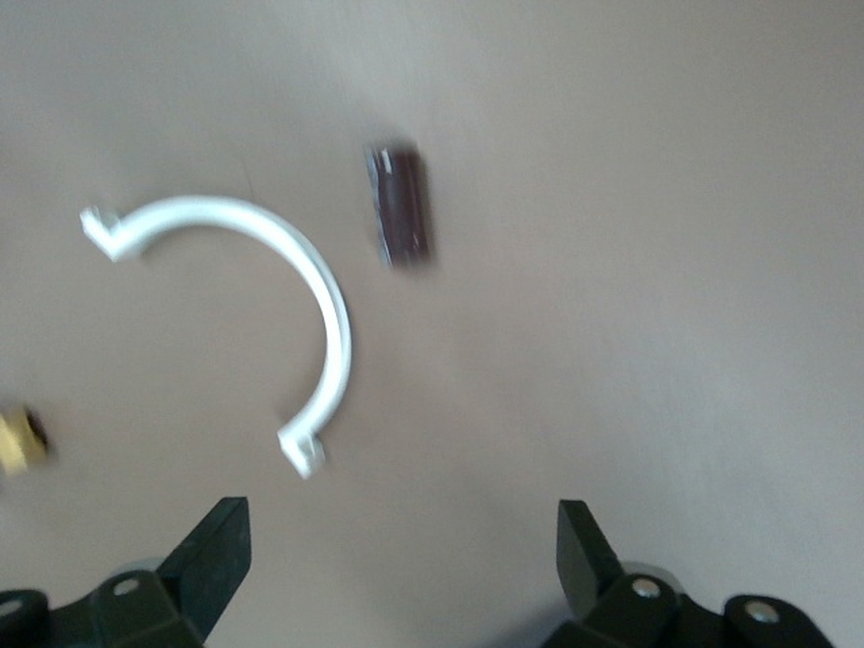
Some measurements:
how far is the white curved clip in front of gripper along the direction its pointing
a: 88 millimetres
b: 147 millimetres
b
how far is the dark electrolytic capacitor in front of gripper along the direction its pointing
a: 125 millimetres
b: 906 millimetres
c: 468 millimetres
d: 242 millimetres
a
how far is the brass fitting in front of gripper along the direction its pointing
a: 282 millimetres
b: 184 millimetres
b
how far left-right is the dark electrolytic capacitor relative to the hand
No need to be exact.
12 millimetres to the left.
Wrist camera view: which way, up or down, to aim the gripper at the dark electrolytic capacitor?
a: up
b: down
a
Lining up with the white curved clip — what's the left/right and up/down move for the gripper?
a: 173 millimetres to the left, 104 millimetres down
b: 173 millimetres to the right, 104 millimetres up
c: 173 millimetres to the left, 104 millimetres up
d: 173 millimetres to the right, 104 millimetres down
c
